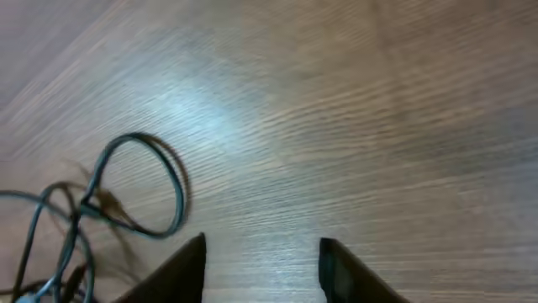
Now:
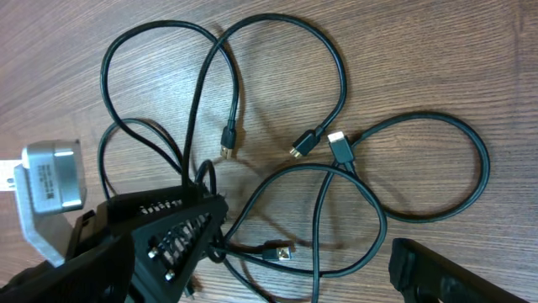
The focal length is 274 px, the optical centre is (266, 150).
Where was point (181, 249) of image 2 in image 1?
moved
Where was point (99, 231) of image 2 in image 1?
moved
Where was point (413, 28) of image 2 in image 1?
[256, 17]
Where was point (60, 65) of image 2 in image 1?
out of view
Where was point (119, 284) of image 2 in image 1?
on the gripper
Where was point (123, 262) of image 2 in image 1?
on the gripper
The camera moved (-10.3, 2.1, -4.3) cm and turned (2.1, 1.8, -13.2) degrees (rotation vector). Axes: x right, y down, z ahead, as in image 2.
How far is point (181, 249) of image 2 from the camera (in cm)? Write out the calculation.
Same point in image 1: it moved, so can't triangulate
Depth ≈ 19.0 cm
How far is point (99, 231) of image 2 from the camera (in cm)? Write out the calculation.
Same point in image 1: it moved, so can't triangulate
Depth ≈ 17.0 cm
